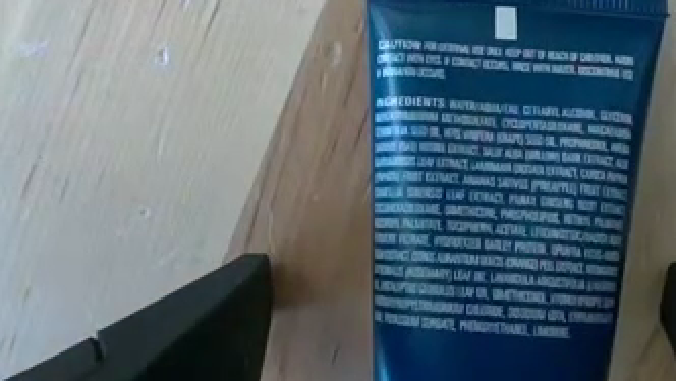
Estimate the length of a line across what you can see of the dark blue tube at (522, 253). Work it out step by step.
True size ≈ 3.6 cm
Edges: (373, 253), (626, 253)
Size in the image = 626 − 373 = 253 px
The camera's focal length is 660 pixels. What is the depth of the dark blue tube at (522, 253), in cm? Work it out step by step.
Depth = focal length × true size / size in the image = 660 × 3.6 / 253 = 9.4 cm
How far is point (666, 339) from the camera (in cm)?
10.9
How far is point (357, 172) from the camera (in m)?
0.106
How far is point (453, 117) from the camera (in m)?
0.093
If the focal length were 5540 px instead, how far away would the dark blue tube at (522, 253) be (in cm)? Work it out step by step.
Depth = focal length × true size / size in the image = 5540 × 3.6 / 253 = 78.8 cm
